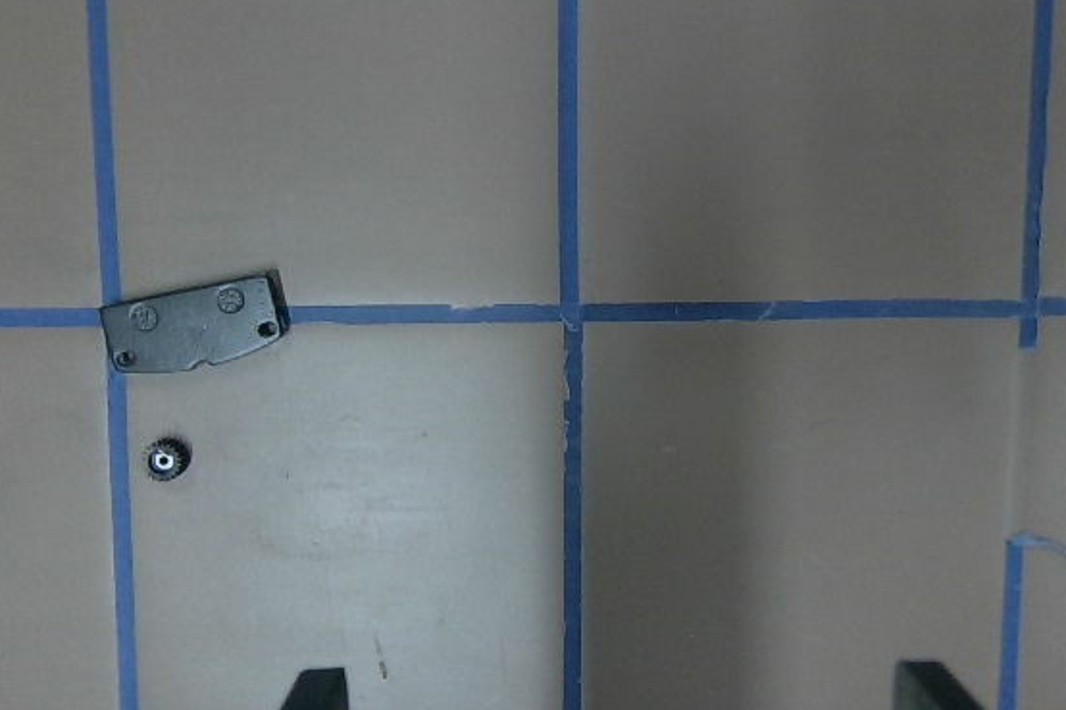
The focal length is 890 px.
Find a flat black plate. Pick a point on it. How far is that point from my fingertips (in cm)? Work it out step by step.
Where the fingertips would meet: at (615, 683), depth: about 16.0 cm
Flat black plate: at (197, 320), depth: about 45.7 cm
Ahead = object depth - fingertip depth = 45.7 - 16.0 = 29.7 cm
Right of the fingertips: about -19.1 cm
Down from the fingertips: about -7.9 cm
Total distance = sqrt(ahead^2 + right^2 + down^2) = sqrt(29.7^2 + (-19.1)^2 + (-7.9)^2) = 36.2 cm
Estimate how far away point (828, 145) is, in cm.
46.3
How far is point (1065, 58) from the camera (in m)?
0.460
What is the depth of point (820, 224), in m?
0.467
